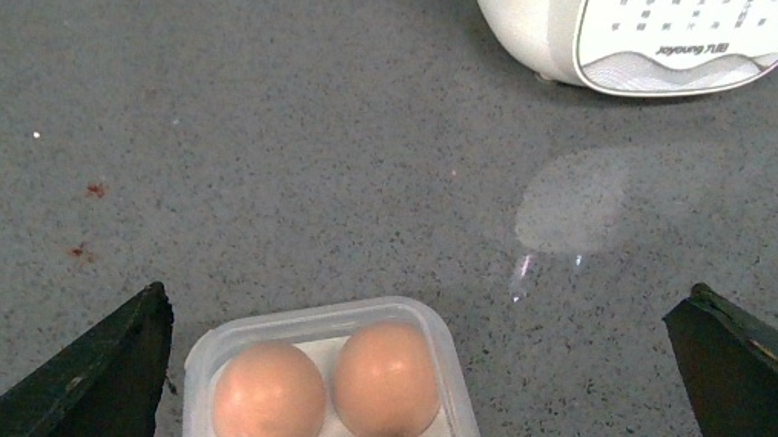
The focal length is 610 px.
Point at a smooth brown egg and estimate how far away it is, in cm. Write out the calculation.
Location: (269, 397)
Opposite edges: (214, 404), (324, 404)
Apparent size = 324 - 214 = 110 px
True size ≈ 3.7 cm
Depth = focal length × true size / apparent size = 610 × 3.7 / 110 = 20.5 cm
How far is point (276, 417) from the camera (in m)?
0.202
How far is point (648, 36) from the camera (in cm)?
35.3
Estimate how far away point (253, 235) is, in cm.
32.6
